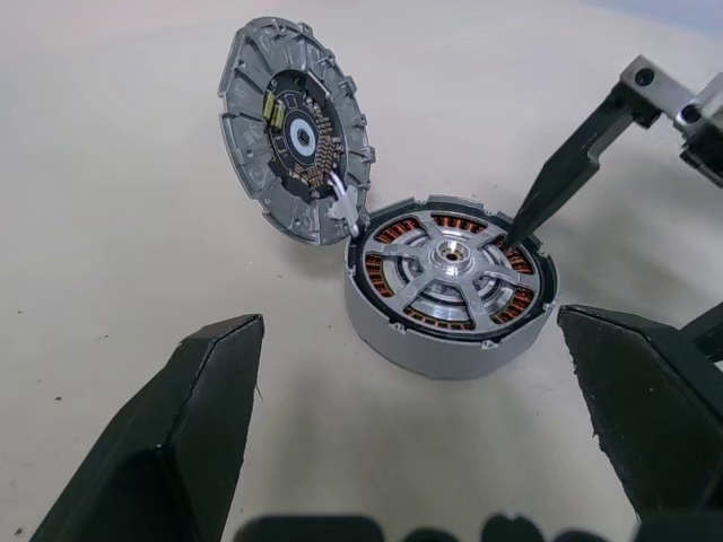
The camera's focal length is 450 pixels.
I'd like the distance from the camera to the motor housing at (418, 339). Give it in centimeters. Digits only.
15.8
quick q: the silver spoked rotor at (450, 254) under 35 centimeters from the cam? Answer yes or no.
Yes
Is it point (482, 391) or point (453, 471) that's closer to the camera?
point (453, 471)
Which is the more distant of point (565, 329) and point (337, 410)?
point (337, 410)
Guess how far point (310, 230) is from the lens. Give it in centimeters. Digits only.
16.7
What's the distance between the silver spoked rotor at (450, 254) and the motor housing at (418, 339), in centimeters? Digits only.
4.7
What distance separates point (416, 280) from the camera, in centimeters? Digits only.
17.7
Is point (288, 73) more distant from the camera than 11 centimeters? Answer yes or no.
Yes
